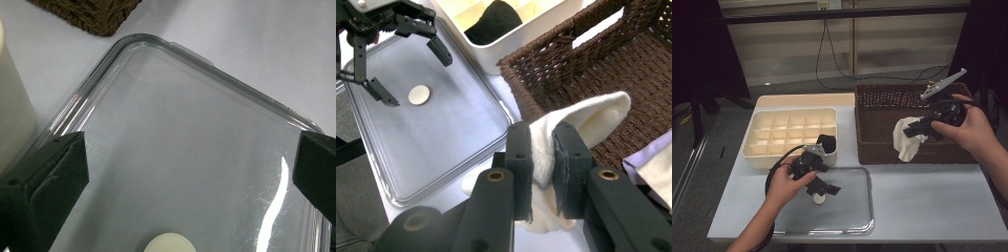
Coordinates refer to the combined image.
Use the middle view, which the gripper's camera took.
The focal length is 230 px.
required jaw opening for the small pale disc seen at [419, 95]:
36 mm.
the small pale disc seen at [419, 95] depth (from camera):
361 mm.
